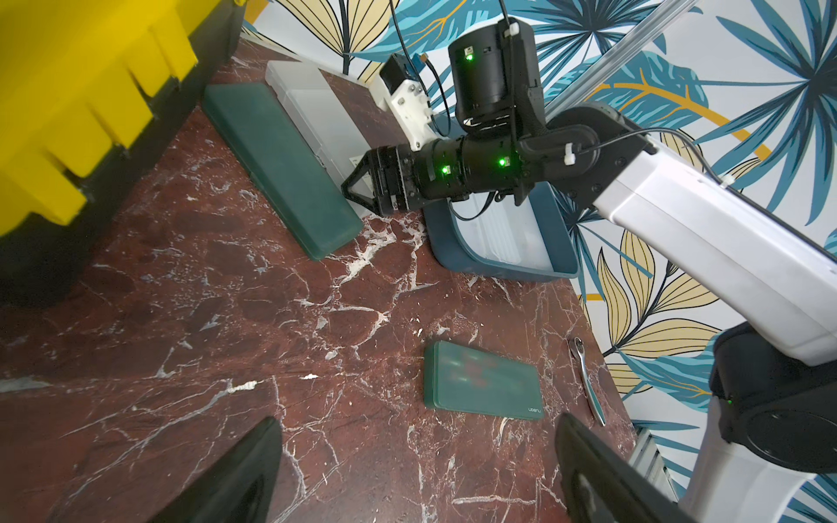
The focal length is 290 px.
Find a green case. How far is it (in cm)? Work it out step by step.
Position in the image: (242, 107)
Edges: (253, 181), (307, 144)
Size in pixels = sqrt((307 - 253)^2 + (181 - 144)^2) = 65 px
True size: about 7.4 cm
Depth = focal length * true size / size in pixels = 290 * 7.4 / 65 = 33.0 cm
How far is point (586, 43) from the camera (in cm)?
63.4
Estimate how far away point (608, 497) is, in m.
0.069
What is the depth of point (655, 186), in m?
0.217
